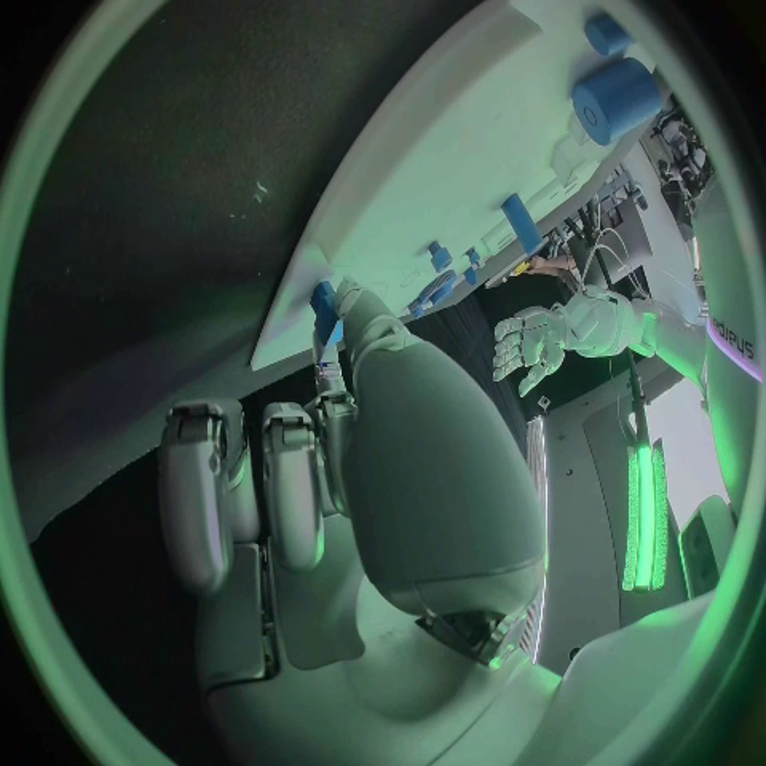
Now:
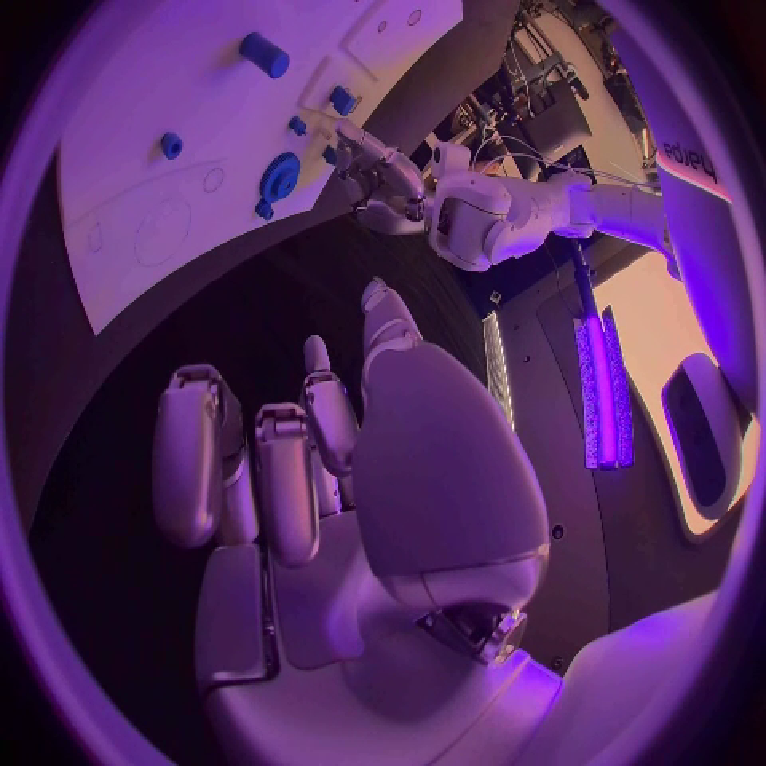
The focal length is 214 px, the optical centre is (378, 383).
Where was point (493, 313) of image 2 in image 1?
[540, 418]
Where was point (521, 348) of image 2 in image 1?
[564, 460]
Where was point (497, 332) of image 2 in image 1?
[541, 439]
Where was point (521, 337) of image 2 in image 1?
[565, 448]
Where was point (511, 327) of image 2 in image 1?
[556, 437]
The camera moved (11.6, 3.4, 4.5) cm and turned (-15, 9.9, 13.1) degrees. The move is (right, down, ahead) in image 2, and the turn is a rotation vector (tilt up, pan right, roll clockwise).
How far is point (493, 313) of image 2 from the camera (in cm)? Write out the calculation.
In image 1: (540, 418)
Lens distortion: too large to triangulate
Depth ≈ 261.3 cm
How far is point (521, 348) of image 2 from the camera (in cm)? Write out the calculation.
In image 1: (564, 460)
Lens distortion: too large to triangulate
Depth ≈ 194.2 cm
